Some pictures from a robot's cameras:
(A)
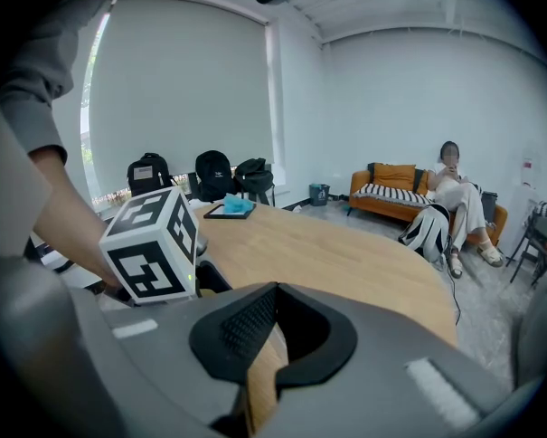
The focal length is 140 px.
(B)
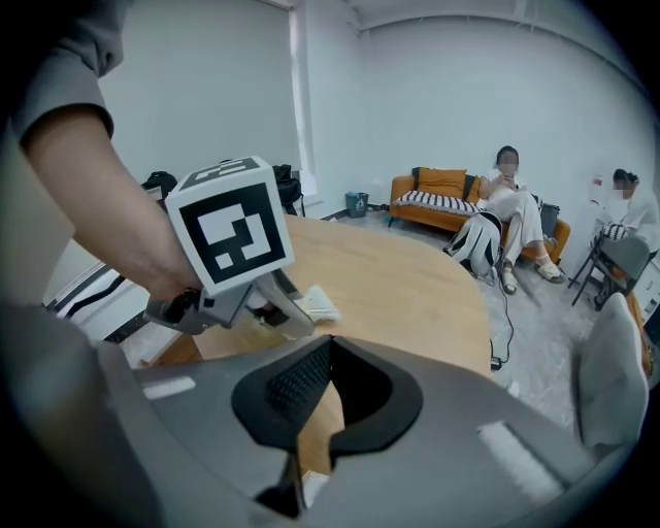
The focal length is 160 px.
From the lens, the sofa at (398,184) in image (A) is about 1243 mm away.
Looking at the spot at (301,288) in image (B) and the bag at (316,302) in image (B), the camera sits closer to the bag at (316,302) in image (B).
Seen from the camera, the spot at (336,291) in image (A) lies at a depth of 220 mm.
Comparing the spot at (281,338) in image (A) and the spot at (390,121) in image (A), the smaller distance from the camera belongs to the spot at (281,338) in image (A).
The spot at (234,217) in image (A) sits 549 mm from the camera.
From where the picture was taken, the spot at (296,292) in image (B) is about 231 mm away.
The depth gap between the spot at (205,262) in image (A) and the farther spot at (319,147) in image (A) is 1614 mm.
